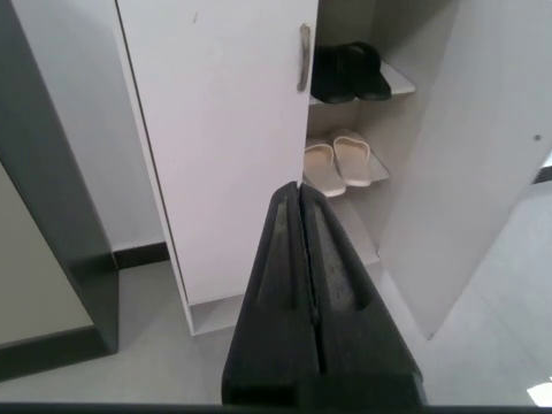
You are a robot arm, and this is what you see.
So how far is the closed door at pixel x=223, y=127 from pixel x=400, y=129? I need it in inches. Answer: 16.2
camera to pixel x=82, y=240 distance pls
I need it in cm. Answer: 79.8
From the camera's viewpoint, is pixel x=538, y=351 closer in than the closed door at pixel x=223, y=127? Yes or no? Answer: No
